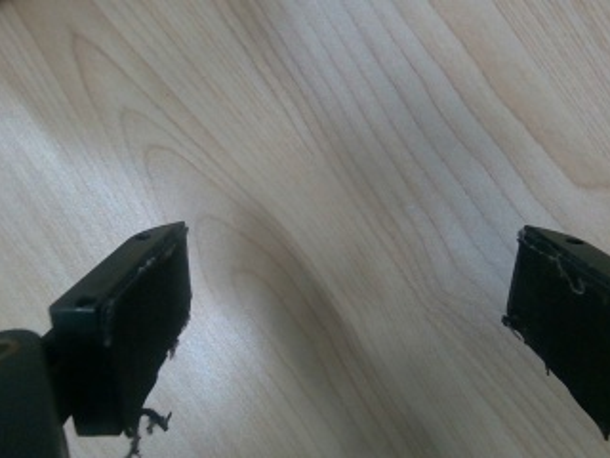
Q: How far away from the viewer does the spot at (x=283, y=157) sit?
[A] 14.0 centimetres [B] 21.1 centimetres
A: [A] 14.0 centimetres
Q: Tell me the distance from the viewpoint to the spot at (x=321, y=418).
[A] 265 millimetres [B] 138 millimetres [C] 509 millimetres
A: [B] 138 millimetres
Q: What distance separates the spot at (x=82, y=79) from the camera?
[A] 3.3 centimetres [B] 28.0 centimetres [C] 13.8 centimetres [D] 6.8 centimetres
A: [C] 13.8 centimetres
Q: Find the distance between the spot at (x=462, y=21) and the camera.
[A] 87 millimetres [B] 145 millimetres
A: [B] 145 millimetres
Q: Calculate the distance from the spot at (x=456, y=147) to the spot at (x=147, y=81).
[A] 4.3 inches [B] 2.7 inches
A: [A] 4.3 inches
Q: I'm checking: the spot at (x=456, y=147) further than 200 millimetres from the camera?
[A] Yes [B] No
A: [B] No
